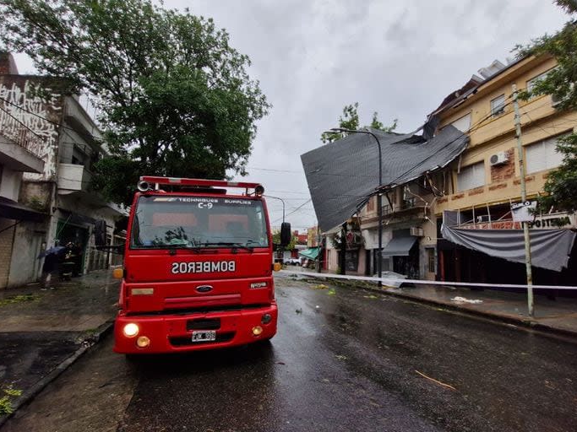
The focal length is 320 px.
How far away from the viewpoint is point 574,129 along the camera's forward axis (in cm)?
1133

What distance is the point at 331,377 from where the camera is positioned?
4101 mm

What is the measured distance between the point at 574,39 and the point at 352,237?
2033cm

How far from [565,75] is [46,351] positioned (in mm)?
11113

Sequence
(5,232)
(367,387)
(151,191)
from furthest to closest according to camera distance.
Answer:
(5,232) > (151,191) > (367,387)

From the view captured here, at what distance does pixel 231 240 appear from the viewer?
15.6 feet

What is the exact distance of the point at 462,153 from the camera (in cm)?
1666

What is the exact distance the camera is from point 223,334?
430cm

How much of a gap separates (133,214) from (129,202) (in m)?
13.2

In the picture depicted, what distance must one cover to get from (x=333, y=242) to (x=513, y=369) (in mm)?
21640

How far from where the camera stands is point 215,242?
468 cm

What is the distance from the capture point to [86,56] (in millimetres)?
14811

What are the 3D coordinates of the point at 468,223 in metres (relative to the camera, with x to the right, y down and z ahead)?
(8.45, 0.34, 14.68)

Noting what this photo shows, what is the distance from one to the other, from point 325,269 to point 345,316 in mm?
29388

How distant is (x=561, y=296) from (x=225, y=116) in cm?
1541

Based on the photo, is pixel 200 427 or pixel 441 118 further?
pixel 441 118

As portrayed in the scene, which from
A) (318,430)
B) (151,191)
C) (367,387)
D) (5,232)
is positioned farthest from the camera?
(5,232)

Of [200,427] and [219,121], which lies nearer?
[200,427]

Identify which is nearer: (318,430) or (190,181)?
(318,430)

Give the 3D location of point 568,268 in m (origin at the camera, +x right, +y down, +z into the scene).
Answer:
(10.69, 2.01, 11.76)

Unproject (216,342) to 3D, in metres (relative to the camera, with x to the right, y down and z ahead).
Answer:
(-0.94, 1.67, 4.26)

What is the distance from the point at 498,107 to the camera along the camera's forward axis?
14.6 meters

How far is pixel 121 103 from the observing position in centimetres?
1575
